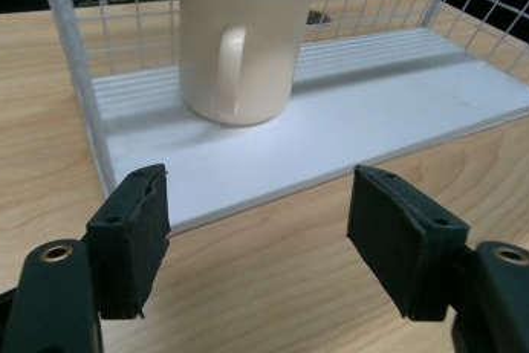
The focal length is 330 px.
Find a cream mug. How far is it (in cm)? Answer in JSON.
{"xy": [243, 20], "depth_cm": 17.7}
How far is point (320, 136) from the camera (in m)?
0.239
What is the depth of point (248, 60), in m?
0.193
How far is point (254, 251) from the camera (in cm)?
19.1
